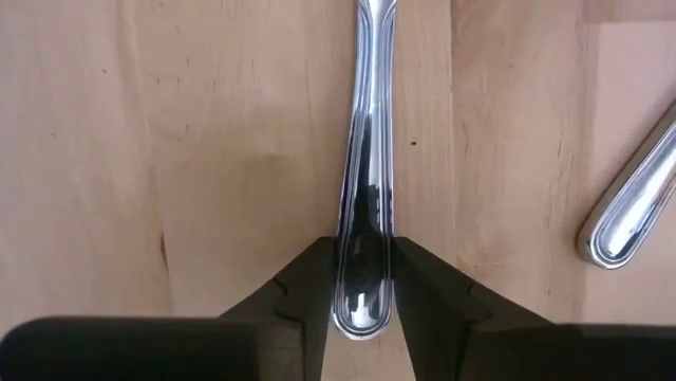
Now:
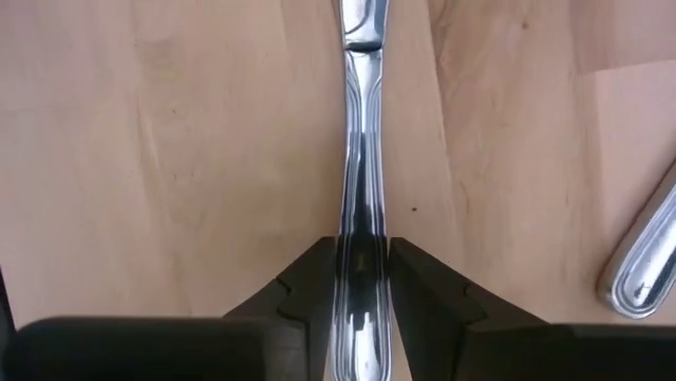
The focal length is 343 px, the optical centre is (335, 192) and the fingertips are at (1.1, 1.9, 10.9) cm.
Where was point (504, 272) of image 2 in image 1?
[494, 218]
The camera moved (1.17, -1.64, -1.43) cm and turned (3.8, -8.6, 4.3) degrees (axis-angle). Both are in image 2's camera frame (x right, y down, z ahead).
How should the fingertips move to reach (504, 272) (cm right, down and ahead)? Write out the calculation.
In image 1: (494, 218)
Lens distortion: small
Corrected for the turn = (494, 218) rotated by (-3.8, 8.6, -4.3) degrees = (566, 229)
Shift in x = 566 - 504 = 62 px
Pixels from centre = 566 - 335 = 231 px
Depth = (focal length · move right - pixels from centre · move ahead) / shift = (343 · 1.17 - 231 · (-1.43)) / 62 = (401.31 - (-330.33)) / 62 = 731.64 / 62 = 11.8 cm
Right of the camera = (x - centre x) · depth / focal length = (504 - 335) · 11.8 / 343 = 5.8 cm
Down from the camera = (y - centre y) · depth / focal length = (272 - 192) · 11.8 / 343 = 2.8 cm
Offset = (right, down, depth) - fingertips = (5.8, 2.8, 11.8) - (1.1, 1.9, 10.9) = (4.7, 0.9, 0.9) cm
Would the fingertips close on that exact spot? maybe
